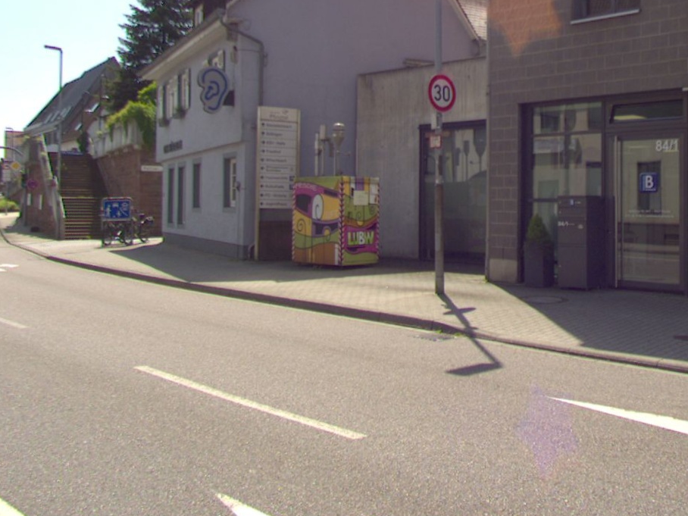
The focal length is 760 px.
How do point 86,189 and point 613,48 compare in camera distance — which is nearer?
point 613,48

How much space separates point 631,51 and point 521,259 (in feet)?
12.3

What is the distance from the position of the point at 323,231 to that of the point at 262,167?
2736 mm

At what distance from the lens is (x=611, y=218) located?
11.4 m

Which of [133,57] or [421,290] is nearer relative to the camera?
[421,290]

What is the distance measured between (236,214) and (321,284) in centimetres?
613

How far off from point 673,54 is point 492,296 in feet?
14.1

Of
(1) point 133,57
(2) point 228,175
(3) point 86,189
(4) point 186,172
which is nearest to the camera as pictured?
(2) point 228,175

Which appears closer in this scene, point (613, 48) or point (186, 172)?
point (613, 48)

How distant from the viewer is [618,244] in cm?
1113

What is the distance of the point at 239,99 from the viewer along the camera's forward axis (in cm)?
1802

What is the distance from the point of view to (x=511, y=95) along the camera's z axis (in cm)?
1237

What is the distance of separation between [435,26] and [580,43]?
897 cm

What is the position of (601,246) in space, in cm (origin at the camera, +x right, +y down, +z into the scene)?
(400, -16, 1140)

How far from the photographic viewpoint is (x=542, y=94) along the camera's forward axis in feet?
39.0

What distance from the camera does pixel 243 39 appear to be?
1785 centimetres

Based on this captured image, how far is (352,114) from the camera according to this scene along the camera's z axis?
19.0 metres

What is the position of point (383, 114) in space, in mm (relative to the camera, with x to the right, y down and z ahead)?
(948, -3379, 18181)

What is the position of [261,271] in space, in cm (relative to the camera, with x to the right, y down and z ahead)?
(-161, 24, 1575)

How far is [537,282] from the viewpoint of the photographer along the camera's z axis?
11.9m

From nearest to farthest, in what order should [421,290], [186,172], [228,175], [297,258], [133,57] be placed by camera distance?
[421,290] → [297,258] → [228,175] → [186,172] → [133,57]

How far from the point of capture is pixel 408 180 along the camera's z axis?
696 inches

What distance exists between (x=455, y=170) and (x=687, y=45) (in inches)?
287
